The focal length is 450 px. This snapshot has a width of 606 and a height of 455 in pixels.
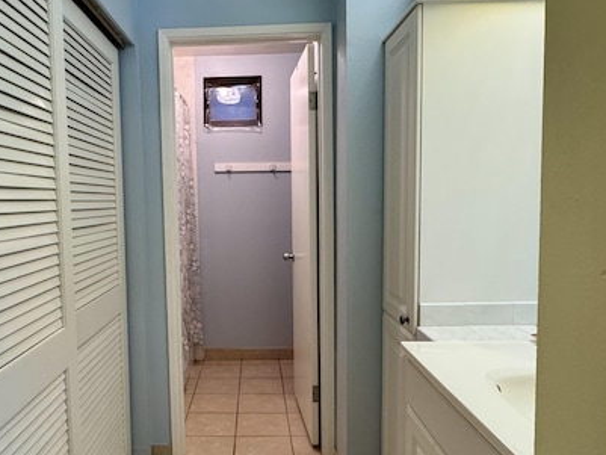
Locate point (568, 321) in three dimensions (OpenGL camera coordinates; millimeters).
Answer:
(309, -112, -589)

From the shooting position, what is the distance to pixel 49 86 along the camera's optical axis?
1.16m

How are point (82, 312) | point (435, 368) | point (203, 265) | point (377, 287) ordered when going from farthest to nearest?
point (203, 265), point (377, 287), point (82, 312), point (435, 368)

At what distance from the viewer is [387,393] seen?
1.83m

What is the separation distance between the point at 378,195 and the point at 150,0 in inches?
52.8

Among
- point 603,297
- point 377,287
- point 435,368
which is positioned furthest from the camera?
point 377,287

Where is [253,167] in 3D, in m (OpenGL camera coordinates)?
(-0.41, 0.47, -3.52)

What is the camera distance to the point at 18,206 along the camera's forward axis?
986 millimetres

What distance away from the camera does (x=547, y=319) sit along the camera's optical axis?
2.07 feet

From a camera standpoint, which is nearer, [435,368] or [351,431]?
[435,368]

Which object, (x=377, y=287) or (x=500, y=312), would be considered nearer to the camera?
(x=500, y=312)

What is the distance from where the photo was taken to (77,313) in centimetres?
142

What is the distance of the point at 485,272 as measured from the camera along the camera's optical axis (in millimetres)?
1580

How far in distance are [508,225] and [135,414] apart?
5.83 feet

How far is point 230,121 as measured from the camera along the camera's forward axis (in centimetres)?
349

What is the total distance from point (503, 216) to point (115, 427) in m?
1.70

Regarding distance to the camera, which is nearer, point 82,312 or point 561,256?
point 561,256

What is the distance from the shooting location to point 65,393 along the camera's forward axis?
122 centimetres

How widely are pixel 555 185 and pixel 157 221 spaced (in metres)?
1.74

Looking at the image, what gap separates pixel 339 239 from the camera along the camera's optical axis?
1975 millimetres

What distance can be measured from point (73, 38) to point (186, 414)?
213 centimetres

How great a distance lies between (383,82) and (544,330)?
140 cm

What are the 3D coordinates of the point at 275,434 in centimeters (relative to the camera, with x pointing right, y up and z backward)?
(-16, -113, -242)
